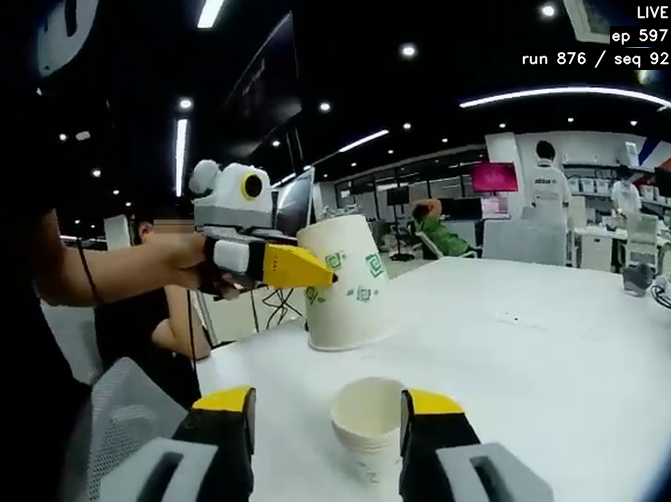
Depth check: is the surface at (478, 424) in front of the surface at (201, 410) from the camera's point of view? no
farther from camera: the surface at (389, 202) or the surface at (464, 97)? the surface at (389, 202)
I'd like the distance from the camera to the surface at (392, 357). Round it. 42 cm
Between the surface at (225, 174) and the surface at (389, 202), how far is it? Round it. 458 cm
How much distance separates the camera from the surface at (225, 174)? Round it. 21 cm
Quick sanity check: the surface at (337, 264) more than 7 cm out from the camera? yes
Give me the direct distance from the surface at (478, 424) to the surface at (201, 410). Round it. 31 cm
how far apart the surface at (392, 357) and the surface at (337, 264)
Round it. 34 cm
